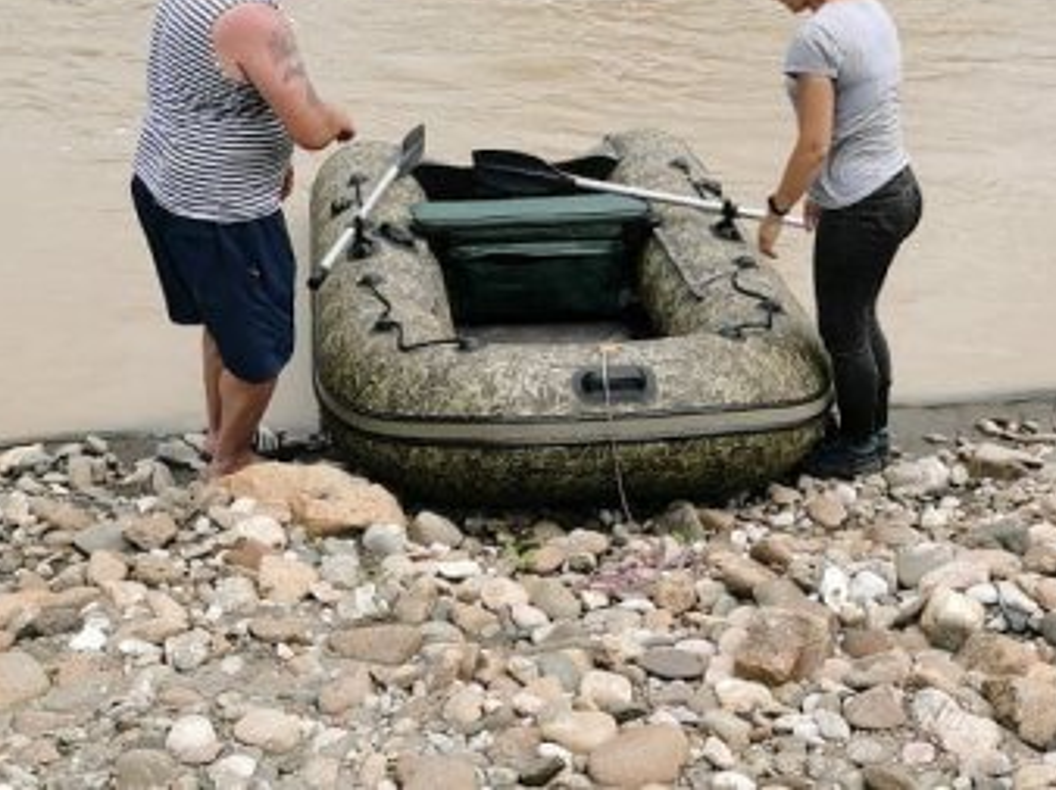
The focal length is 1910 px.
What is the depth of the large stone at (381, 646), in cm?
445.7
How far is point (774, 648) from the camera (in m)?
4.38
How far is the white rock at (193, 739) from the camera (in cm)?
401.2
